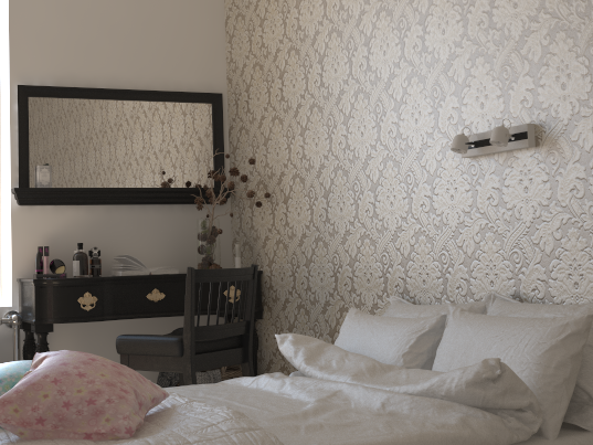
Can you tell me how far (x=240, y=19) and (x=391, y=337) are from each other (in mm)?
2304

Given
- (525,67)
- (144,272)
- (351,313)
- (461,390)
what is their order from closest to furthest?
(461,390) < (525,67) < (351,313) < (144,272)

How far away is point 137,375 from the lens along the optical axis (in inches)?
93.1

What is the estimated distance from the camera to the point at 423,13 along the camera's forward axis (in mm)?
3481

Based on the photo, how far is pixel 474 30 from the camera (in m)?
3.23

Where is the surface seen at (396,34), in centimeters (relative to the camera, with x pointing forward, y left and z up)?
(363, -37, 70)

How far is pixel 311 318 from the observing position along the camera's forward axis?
4.26 meters

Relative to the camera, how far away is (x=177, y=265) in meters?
4.85

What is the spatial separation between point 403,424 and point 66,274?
2628mm

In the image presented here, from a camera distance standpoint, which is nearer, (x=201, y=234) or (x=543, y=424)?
(x=543, y=424)

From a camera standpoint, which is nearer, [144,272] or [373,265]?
[373,265]

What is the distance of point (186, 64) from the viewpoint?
4922mm

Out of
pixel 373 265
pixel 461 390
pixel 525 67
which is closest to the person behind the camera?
pixel 461 390

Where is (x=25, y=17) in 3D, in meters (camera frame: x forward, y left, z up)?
(4.55, 1.30, 0.98)

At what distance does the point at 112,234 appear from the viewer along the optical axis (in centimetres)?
470

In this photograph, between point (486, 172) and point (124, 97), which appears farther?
point (124, 97)

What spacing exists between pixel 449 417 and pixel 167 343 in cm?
168

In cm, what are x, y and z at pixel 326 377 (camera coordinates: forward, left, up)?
(297, -9, -46)

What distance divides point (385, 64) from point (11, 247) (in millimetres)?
1972

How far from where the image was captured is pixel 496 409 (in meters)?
2.43

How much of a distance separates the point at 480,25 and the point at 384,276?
3.41 ft

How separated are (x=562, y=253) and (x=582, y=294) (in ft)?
0.44

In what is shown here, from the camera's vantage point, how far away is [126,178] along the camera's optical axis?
474 cm
